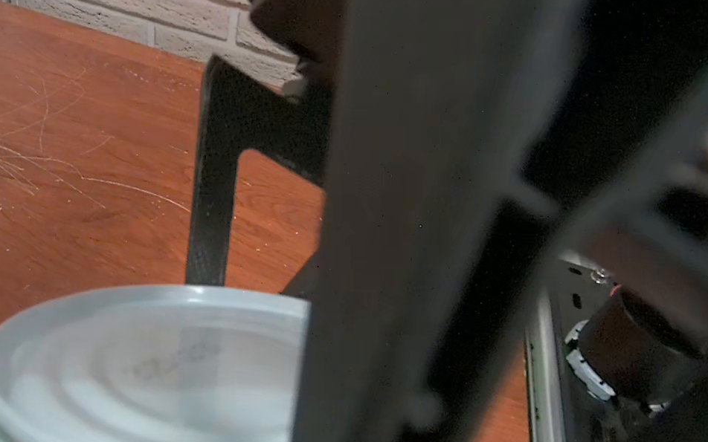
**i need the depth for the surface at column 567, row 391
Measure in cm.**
Somewhere near 40 cm.

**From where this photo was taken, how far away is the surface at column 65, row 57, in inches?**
21 in.

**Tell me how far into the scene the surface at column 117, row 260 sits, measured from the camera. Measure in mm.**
Somewhere near 362 mm.

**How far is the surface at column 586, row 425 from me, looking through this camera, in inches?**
About 15 in from the camera.

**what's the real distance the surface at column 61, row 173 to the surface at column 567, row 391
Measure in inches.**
Around 17 in.

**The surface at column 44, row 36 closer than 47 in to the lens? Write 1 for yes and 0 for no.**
1

